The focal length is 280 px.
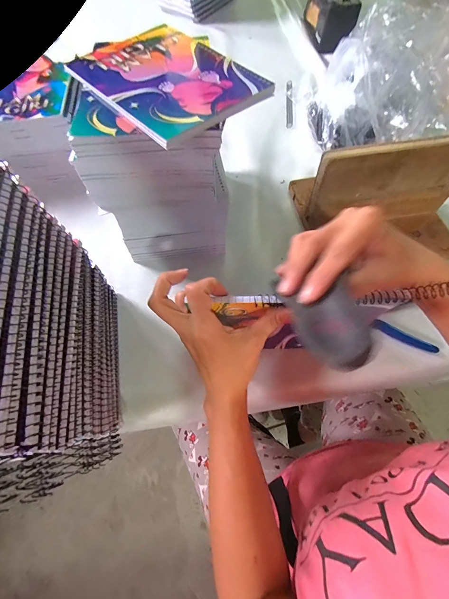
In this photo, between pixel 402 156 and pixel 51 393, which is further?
pixel 402 156

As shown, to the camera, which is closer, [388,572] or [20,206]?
[388,572]

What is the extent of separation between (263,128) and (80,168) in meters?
0.422

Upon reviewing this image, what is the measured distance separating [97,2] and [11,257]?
96.4 centimetres

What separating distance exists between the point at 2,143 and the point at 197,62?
345 mm

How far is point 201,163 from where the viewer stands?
1.001ft

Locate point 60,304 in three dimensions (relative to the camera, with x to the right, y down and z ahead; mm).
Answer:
(-140, 5, 239)

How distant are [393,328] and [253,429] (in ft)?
0.985

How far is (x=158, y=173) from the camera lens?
31.2 centimetres

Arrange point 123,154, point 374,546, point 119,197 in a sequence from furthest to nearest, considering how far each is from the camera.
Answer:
1. point 119,197
2. point 123,154
3. point 374,546

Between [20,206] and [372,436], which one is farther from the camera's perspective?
[372,436]

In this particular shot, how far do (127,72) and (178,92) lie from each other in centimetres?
7.3

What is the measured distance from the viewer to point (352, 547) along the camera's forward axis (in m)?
0.198

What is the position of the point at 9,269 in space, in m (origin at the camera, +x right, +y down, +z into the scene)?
(-0.141, -0.020, 0.184)

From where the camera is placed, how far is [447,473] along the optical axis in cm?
23.0

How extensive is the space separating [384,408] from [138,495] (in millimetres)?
902

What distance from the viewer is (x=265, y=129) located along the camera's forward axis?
0.577m

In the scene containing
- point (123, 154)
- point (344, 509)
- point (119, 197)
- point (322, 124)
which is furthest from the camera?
point (322, 124)

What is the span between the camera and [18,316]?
18.3 centimetres

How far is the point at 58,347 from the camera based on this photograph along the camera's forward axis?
0.224m

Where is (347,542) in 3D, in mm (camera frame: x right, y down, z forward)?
(89, 176, 204)

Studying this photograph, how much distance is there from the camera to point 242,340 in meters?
0.252

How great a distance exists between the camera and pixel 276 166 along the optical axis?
0.526m
